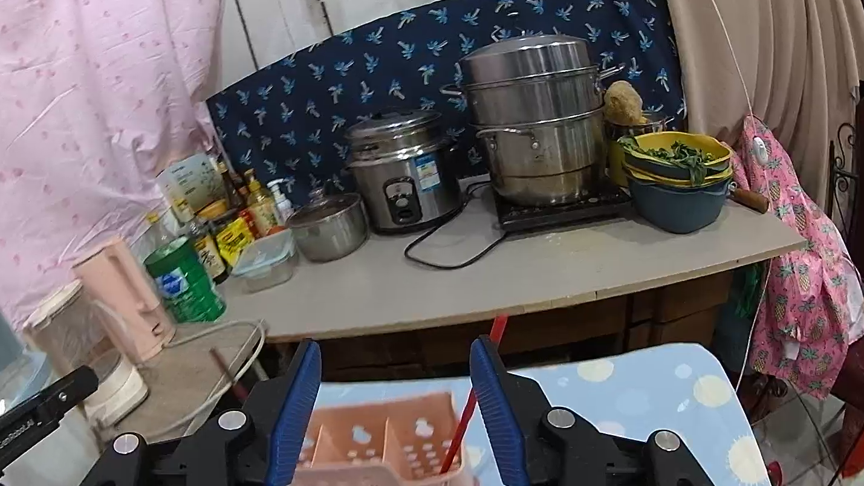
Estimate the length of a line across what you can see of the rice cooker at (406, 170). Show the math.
Physical size ≈ 22.1 cm
Edges: (355, 179), (451, 164)
Size in the image = √((451 − 355)² + (179 − 164)²) = 97 px
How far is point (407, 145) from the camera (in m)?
0.78
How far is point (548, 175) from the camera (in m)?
0.65
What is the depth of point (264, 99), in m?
1.04
